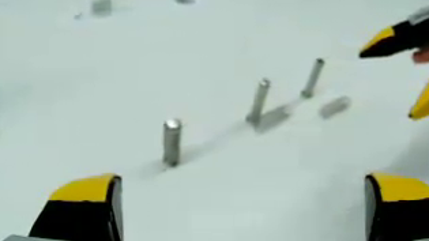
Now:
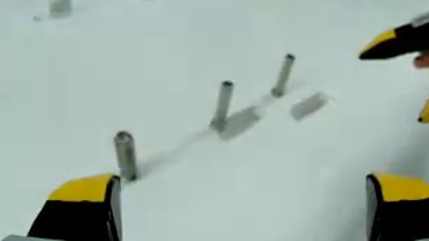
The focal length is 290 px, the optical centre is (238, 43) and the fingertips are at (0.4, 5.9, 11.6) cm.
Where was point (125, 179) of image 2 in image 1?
[166, 165]
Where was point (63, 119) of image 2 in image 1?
[106, 109]
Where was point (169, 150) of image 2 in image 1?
[204, 142]
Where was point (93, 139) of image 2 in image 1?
[135, 130]
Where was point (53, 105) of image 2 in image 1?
[96, 96]
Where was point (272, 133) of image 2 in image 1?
[301, 131]
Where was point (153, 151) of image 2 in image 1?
[192, 141]
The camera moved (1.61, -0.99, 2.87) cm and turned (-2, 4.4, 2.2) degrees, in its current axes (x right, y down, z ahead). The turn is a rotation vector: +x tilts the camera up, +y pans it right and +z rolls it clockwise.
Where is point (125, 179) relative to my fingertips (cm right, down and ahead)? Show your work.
Match in image 1: (166, 165)
Lens distortion: too large to triangulate
Depth ~ 21.7 cm
Right of the camera ~ -9.8 cm
Down from the camera ~ 11.7 cm
Offset = (right, down, depth) - fingertips = (-9.8, 11.7, 21.7) - (0.4, 5.9, 11.6) = (-10.2, 5.8, 10.1) cm
If I closed now, would that point be between the fingertips? no
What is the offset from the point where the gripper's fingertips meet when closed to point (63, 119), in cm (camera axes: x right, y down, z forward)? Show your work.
Match in image 1: (106, 109)
Lens distortion: too large to triangulate
Depth ~ 25.1 cm
Right of the camera ~ -18.0 cm
Down from the camera ~ 7.8 cm
Offset = (right, down, depth) - fingertips = (-18.0, 7.8, 25.1) - (0.4, 5.9, 11.6) = (-18.4, 1.9, 13.5) cm
If I closed now, would that point be between the fingertips? no
